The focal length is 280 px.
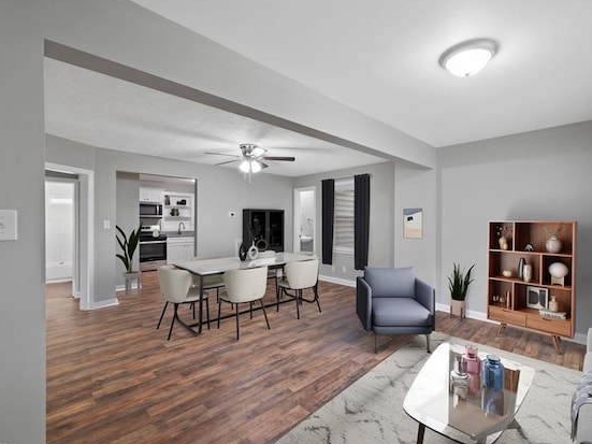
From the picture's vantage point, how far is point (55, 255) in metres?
6.32

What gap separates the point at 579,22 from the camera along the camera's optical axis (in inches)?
58.6

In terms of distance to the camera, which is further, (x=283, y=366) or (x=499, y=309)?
(x=499, y=309)

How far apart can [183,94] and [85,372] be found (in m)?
2.64

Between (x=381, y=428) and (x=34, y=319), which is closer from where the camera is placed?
(x=34, y=319)

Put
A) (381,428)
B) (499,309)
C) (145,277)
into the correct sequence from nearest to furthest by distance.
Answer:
(381,428) < (499,309) < (145,277)

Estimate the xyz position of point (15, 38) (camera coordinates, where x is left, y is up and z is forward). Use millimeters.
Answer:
(1133, 748, 1208)

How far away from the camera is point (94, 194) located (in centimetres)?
463

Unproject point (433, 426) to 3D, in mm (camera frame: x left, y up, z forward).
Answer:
(-721, -1064, 1388)

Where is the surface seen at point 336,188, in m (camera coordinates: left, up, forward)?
(-0.95, 0.75, 6.17)

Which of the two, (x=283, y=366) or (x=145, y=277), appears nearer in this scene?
(x=283, y=366)

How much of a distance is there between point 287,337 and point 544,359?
2.71 m

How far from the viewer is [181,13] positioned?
5.17ft

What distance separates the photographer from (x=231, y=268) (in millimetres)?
3589

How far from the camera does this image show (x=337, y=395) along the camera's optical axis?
2203mm

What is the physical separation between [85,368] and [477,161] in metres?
5.20

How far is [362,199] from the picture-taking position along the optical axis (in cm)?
550

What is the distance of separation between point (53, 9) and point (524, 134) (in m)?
4.53

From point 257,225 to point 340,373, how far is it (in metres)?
4.45

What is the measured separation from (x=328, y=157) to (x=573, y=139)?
3.27 metres

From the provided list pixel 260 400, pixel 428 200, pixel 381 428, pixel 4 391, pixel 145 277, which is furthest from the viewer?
pixel 145 277

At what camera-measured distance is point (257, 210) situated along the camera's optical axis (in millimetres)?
6550

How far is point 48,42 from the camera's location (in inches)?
51.4
